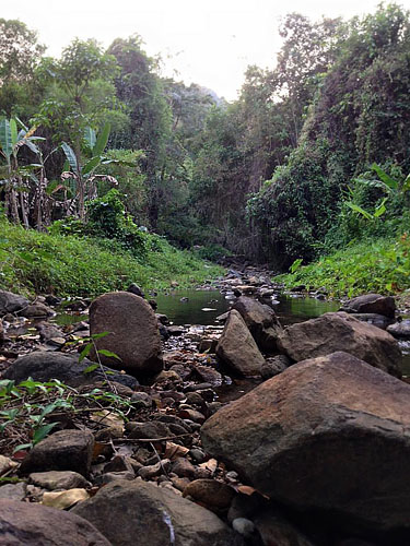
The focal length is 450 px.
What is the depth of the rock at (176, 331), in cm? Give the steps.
Opposite edges: (167, 331), (184, 331)
True span ≈ 16.7 cm
Apparent span = 184 - 167 = 17 px
Distance from the camera = focal length · true span / apparent span = 450 · 16.7 / 17 = 442.1 cm
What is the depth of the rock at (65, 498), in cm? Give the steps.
Opposite edges: (40, 502), (89, 496)
True span ≈ 13.1 cm
Apparent span = √((89 - 40)² + (502 - 496)²) = 49 px
Distance from the camera = focal length · true span / apparent span = 450 · 13.1 / 49 = 120.3 cm
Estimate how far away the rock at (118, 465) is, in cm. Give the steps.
Opposite edges: (103, 467), (133, 468)
True span ≈ 9.5 cm
Apparent span = √((133 - 103)² + (468 - 467)²) = 30 px
Distance from the camera = focal length · true span / apparent span = 450 · 9.5 / 30 = 142.5 cm
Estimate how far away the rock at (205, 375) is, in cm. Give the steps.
Opposite edges: (191, 369), (222, 380)
True span ≈ 21.0 cm
Apparent span = √((222 - 191)² + (380 - 369)²) = 33 px
Distance from the camera = focal length · true span / apparent span = 450 · 21.0 / 33 = 286.4 cm
